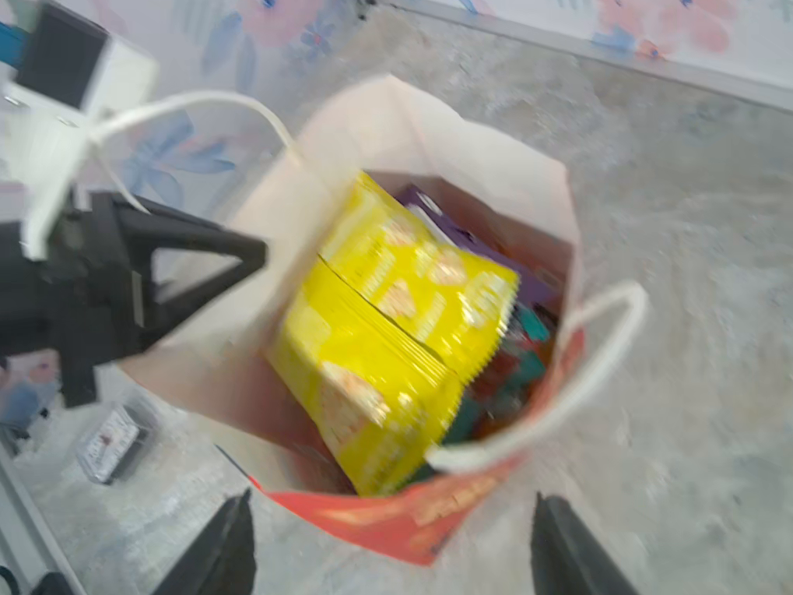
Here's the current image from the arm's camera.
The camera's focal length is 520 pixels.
Does the yellow plastic packet lie more than 30 centimetres away from the gripper's fingertips in a direct line?
A. No
B. Yes
Answer: A
Of the handle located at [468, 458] and the paper bag located at [384, 131], which is farther away from the fingertips on the gripper?
A. the handle
B. the paper bag
Answer: B
